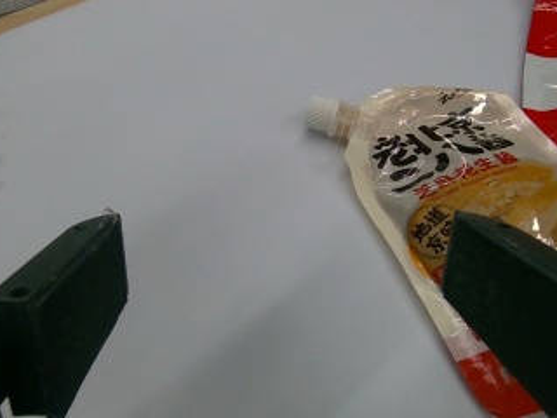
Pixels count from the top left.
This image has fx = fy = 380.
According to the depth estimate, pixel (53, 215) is 21 cm from the camera.
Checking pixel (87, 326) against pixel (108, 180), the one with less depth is pixel (87, 326).
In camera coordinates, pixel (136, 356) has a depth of 16 cm.
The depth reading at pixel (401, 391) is 18 cm.
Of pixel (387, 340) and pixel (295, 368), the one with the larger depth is pixel (387, 340).
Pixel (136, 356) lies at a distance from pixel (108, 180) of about 13 cm.
